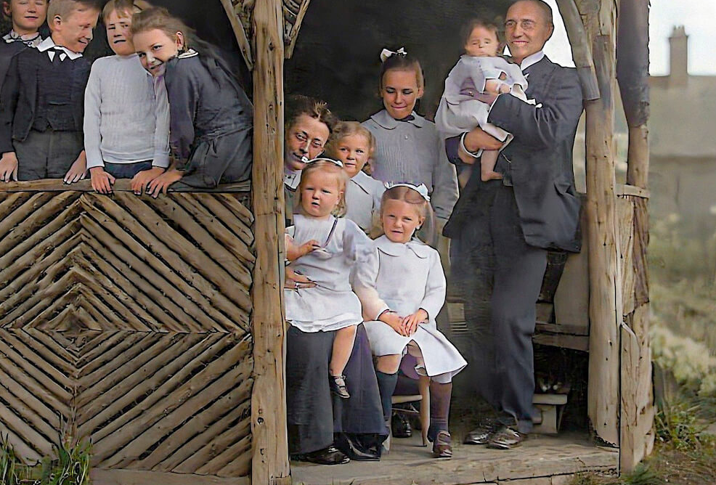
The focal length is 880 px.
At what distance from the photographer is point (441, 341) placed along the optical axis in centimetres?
557

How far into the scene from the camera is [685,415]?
301 inches

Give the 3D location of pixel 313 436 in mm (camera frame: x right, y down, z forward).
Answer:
(-259, 1122, 5091)

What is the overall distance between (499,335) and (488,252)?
0.60 m

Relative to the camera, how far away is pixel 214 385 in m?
4.70

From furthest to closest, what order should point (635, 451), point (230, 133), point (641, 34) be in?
point (641, 34)
point (635, 451)
point (230, 133)

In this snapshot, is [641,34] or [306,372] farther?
[641,34]

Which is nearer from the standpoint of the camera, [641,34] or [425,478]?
[425,478]

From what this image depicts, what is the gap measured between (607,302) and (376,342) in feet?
4.86

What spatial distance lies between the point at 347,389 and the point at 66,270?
5.80ft

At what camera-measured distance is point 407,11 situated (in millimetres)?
7088

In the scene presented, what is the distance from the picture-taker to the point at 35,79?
5.15 m

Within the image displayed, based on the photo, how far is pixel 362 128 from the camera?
230 inches

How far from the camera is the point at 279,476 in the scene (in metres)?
4.65

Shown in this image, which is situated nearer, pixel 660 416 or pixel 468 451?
pixel 468 451

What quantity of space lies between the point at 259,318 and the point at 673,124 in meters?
15.5

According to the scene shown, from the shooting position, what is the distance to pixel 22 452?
4.84 m

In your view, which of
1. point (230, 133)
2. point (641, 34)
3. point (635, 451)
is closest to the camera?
point (230, 133)

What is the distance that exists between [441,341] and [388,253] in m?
0.65

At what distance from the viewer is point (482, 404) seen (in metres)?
6.16

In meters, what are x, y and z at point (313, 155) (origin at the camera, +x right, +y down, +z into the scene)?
(-0.29, -0.56, 5.64)

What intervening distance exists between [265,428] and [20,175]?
2125 millimetres

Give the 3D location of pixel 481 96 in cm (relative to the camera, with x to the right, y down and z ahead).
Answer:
(80, -94, 570)
